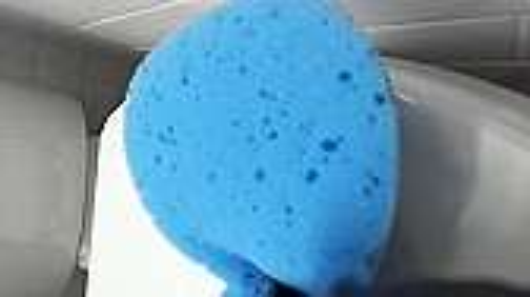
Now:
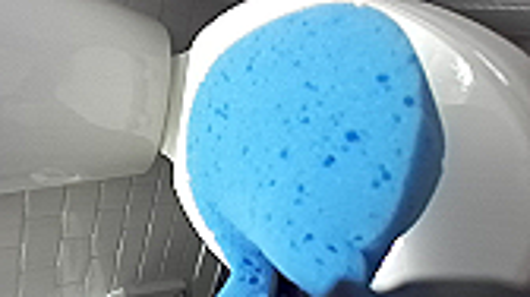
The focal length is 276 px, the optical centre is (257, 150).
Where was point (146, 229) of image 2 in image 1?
out of view
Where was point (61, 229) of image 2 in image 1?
out of view
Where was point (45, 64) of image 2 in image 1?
out of view
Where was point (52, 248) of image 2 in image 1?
out of view
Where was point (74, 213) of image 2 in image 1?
out of view
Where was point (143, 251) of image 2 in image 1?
out of view
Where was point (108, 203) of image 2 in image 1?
out of view
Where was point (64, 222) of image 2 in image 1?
out of view
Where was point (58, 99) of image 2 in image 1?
out of view
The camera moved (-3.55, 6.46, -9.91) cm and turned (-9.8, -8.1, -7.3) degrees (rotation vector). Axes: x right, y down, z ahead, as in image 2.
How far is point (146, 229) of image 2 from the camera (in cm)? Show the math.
Same point in image 1: out of view, so can't triangulate
Depth by eye: about 89.7 cm
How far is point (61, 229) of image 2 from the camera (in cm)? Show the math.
Same point in image 1: out of view, so can't triangulate
Depth by eye: about 73.1 cm
